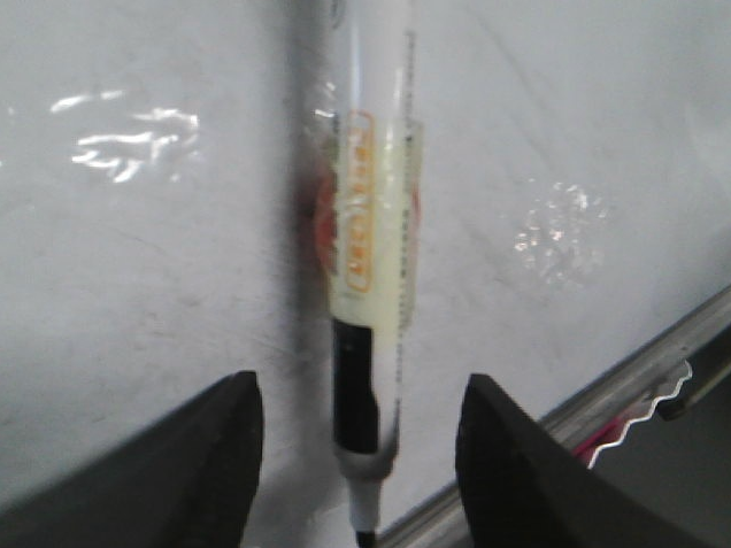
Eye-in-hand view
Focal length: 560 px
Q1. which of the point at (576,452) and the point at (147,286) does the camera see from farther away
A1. point at (576,452)

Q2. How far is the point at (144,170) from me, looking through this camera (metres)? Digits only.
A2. 0.099

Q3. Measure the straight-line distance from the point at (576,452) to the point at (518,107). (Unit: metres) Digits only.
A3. 0.140

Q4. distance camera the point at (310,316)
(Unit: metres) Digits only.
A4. 0.130

